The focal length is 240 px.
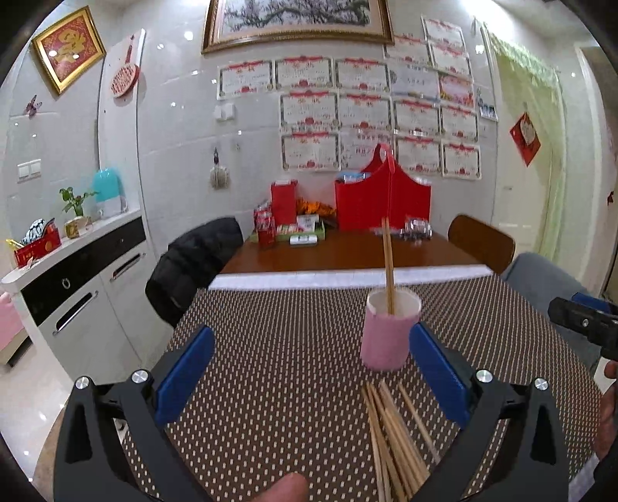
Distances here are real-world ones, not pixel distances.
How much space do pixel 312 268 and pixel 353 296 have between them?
180 mm

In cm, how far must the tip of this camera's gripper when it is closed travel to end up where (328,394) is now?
23.2

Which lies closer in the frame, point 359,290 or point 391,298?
point 391,298

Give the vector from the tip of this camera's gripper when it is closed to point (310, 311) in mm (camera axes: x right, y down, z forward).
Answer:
(0, 73, 354)

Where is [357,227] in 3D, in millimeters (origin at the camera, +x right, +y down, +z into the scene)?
(194, -134, 986)

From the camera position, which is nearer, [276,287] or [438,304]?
[438,304]

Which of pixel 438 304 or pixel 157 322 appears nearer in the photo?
pixel 438 304

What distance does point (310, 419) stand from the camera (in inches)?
10.34

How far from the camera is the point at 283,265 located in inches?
27.41

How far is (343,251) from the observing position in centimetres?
78.3

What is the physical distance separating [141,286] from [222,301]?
3.068 feet

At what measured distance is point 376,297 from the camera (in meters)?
0.347

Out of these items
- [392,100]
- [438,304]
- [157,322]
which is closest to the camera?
[438,304]

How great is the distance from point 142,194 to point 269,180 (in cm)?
75.3

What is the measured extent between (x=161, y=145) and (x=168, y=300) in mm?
919

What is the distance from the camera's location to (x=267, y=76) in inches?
34.18

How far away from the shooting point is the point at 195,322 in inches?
17.33

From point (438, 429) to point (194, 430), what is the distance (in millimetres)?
324

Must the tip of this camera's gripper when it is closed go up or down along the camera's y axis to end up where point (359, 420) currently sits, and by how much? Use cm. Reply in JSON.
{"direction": "down", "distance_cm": 17.6}

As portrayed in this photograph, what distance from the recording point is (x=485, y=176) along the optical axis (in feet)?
3.465

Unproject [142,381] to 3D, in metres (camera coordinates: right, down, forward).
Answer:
(-0.058, 0.042, 0.059)

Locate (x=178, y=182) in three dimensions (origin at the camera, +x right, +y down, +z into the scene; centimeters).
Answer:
(-69.2, -39.9, 106.0)

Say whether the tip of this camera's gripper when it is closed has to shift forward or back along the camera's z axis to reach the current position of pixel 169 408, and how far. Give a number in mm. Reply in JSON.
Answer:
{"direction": "back", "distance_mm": 70}

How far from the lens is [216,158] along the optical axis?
1.025m

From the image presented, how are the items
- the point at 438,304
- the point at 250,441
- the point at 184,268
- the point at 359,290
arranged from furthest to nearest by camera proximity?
the point at 184,268 → the point at 359,290 → the point at 438,304 → the point at 250,441

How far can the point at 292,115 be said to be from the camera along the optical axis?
0.956 metres

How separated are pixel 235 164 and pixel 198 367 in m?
1.121
